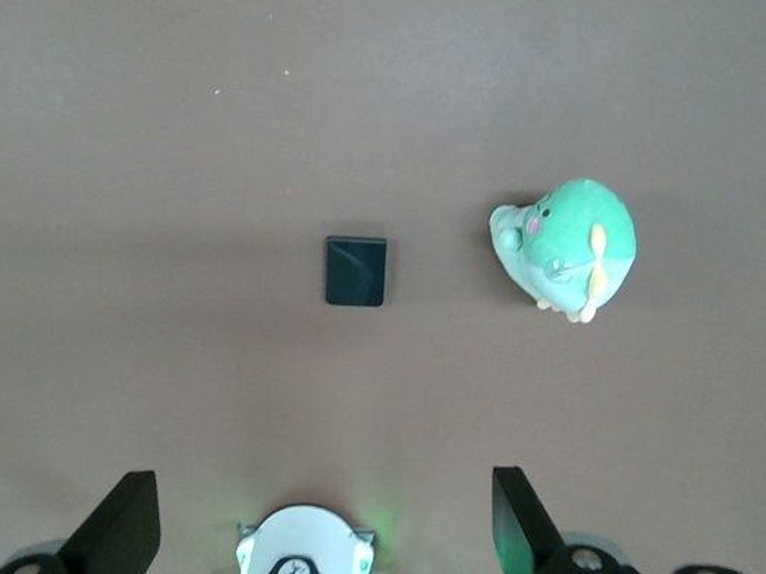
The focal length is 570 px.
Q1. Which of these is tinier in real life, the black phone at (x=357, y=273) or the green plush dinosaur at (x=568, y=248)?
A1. The black phone.

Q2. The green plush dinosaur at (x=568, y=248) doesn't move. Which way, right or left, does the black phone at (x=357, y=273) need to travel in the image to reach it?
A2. Right.

